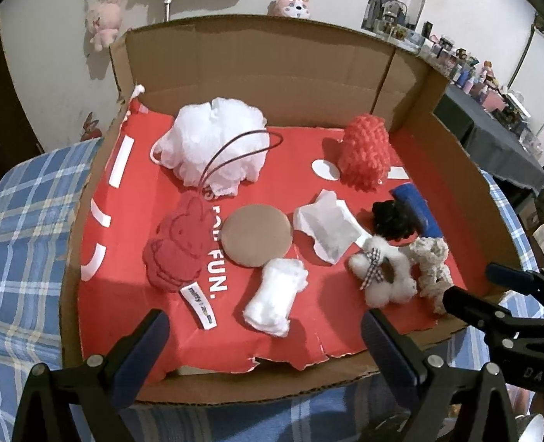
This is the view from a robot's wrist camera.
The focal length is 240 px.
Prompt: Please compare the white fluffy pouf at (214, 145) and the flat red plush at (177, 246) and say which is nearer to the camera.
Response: flat red plush

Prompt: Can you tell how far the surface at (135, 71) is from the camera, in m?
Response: 0.174

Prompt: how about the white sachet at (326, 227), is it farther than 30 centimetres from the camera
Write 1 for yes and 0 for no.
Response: 0

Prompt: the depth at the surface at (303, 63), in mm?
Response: 210

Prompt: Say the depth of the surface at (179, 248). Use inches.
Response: 5.6

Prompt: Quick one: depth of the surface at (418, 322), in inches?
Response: 6.2

